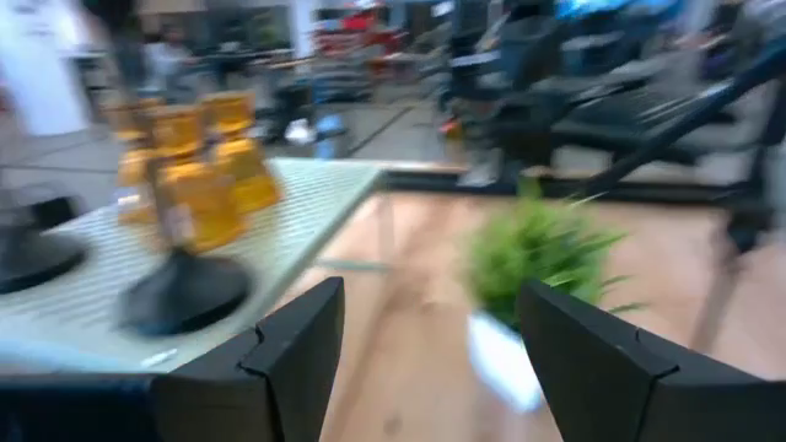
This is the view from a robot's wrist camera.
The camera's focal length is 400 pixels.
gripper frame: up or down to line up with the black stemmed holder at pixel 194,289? down
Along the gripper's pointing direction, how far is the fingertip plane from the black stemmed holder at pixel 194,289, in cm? 8.1 cm
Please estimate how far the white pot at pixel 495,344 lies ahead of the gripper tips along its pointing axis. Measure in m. 0.151 m
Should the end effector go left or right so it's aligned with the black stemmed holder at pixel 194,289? left
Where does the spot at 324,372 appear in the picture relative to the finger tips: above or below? below
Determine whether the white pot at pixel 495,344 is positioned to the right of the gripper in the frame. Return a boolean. true
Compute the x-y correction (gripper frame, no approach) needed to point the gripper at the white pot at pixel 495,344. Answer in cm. right by 6.3 cm, then down by 12.9 cm
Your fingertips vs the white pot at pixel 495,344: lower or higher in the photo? higher
